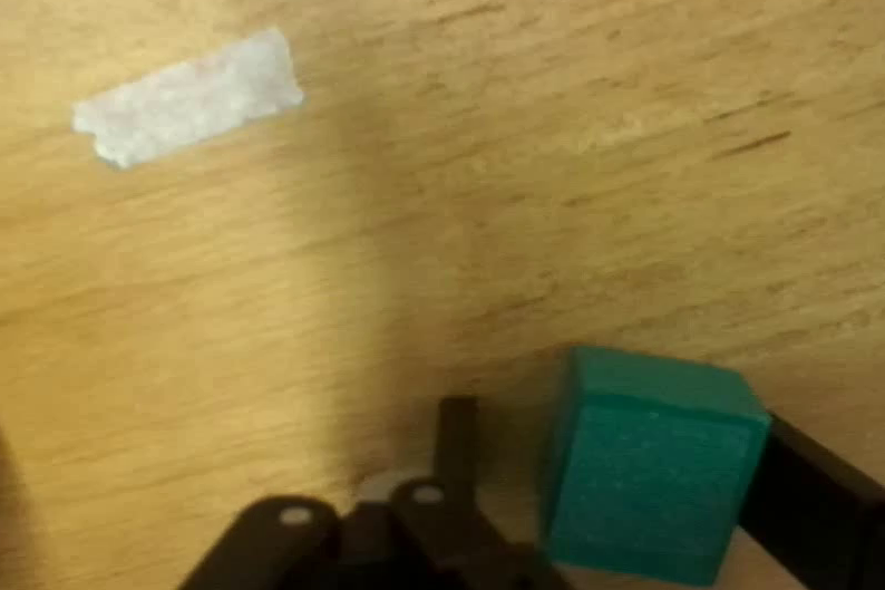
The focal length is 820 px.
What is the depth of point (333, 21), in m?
0.140
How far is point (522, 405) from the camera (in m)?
0.162
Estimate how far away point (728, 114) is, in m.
0.142
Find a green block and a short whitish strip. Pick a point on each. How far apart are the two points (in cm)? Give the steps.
Green block: at (663, 417), depth: about 13.5 cm
Short whitish strip: at (232, 86), depth: about 14.4 cm
Difference in the image plane: about 9.4 cm
Depth difference = 14.4 - 13.5 = 0.9 cm
Straight-line distance = sqrt(difference in the image plane^2 + depth difference^2) = sqrt(9.4^2 + 0.9^2) = 9.4 cm
